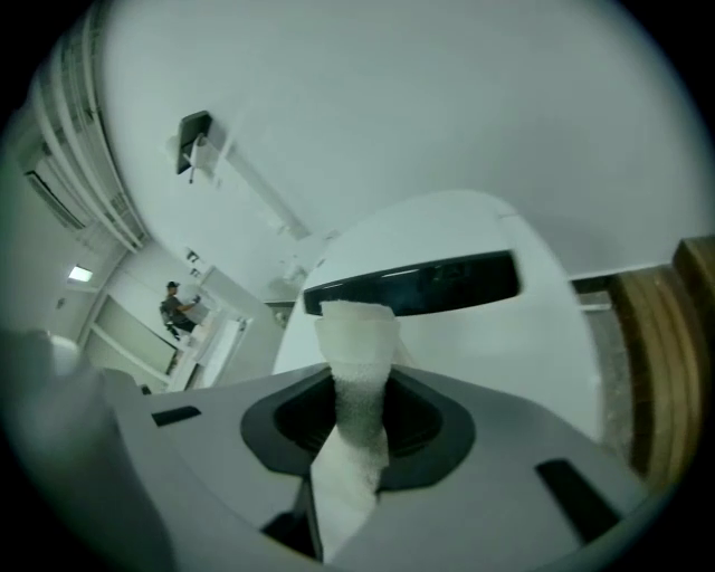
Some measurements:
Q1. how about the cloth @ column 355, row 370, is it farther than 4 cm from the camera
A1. yes

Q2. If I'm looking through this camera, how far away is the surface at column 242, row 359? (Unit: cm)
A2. 73.9 cm

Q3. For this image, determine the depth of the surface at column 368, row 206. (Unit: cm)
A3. 43.5 cm

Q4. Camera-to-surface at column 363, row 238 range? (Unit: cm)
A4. 28.4 cm

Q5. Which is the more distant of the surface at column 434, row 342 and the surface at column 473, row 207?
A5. the surface at column 473, row 207

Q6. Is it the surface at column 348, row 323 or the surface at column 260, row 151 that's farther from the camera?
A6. the surface at column 260, row 151

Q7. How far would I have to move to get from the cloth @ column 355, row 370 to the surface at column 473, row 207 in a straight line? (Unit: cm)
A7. 22.8 cm

